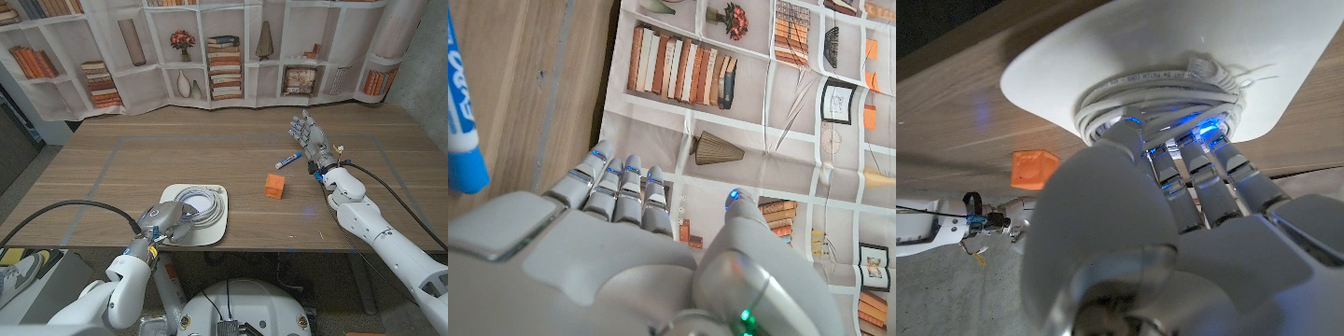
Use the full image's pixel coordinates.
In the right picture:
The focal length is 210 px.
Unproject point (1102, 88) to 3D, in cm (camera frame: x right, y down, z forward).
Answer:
(-1.1, -5.1, 14.9)

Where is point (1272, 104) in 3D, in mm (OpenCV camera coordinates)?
(134, -51, 171)

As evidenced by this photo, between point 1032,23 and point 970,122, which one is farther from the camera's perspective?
point 970,122

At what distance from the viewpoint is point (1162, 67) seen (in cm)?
13.3

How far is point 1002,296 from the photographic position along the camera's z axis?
96.8 cm

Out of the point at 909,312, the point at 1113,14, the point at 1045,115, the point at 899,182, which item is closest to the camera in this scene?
the point at 1113,14

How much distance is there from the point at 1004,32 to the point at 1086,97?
0.06 m

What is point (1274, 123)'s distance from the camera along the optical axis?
19.8 cm

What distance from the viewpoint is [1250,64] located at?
0.438ft

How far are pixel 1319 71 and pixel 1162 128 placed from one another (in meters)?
0.15

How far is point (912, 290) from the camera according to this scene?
2.368ft

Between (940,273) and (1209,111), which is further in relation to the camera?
(940,273)

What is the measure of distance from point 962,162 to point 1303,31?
52.2 cm

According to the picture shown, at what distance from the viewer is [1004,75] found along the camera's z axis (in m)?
0.14

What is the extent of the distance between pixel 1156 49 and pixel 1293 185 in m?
0.68

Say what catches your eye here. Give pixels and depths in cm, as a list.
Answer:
- plate (1120, 47): 12.8 cm
- coil (1157, 92): 13.2 cm
- orange block (1032, 171): 35.2 cm

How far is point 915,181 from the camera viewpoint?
62.7 cm

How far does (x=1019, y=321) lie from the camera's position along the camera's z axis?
102.3 centimetres
